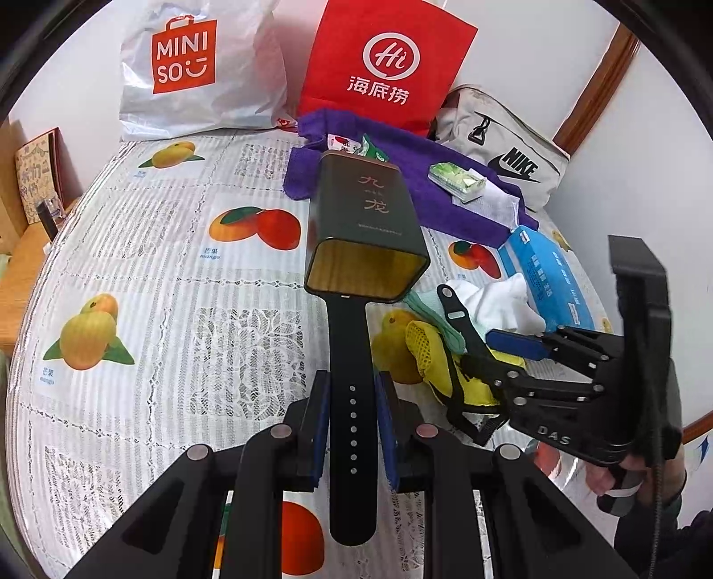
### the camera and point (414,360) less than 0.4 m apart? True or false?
true

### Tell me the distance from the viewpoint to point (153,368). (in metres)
about 0.139 m

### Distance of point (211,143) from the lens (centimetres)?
about 27.6 cm

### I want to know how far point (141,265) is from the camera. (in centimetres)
about 17.0 cm

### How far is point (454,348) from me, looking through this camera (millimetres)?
about 180 mm

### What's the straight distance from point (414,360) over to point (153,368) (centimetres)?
about 18.6 cm

